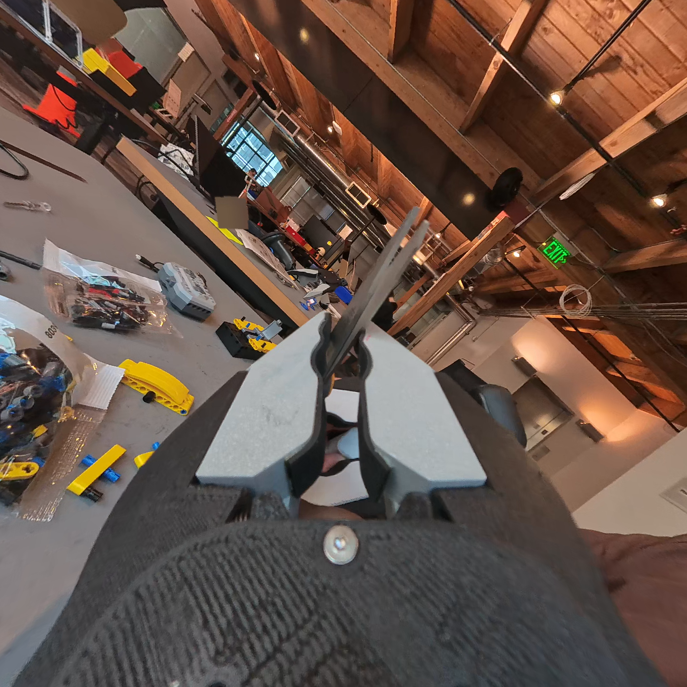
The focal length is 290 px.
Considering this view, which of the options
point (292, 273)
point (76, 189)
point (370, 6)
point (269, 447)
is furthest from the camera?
point (370, 6)

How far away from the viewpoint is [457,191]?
12.125ft

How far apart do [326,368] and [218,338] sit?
1.228ft

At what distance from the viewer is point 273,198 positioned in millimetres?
3932

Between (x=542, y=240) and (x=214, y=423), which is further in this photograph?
(x=542, y=240)

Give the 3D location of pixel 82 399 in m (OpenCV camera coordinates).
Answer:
(-0.189, 0.041, 0.209)

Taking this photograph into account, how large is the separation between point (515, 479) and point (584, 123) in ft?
13.198

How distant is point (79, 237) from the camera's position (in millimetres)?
377

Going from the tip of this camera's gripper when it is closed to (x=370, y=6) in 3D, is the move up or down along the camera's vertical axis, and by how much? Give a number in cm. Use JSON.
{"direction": "up", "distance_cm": 409.4}

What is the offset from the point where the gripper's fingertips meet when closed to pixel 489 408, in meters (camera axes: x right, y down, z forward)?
(0.089, 0.055, 0.023)

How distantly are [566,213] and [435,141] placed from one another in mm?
1849

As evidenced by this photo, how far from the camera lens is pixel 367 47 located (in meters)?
3.568

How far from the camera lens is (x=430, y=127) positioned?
141.79 inches

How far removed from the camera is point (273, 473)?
65mm

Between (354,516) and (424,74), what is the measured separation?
484.9 centimetres

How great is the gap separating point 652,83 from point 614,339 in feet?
12.171

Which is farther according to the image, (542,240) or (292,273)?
(542,240)

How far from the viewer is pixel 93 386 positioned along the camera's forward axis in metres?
0.225

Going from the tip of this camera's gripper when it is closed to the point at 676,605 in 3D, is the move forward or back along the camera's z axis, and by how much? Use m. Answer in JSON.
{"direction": "forward", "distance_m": 0.066}

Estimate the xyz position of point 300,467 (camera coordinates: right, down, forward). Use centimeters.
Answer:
(-1.0, 3.0, 6.9)

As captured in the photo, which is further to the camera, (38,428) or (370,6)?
(370,6)

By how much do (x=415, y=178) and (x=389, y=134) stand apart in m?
0.657

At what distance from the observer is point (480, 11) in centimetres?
260.9

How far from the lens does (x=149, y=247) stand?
52.0 centimetres

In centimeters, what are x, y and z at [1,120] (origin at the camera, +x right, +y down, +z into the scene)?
(-55.8, -36.5, 47.1)

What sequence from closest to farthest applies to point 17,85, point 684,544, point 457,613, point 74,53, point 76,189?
point 457,613
point 684,544
point 76,189
point 74,53
point 17,85

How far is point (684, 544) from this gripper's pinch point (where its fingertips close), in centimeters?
39.3
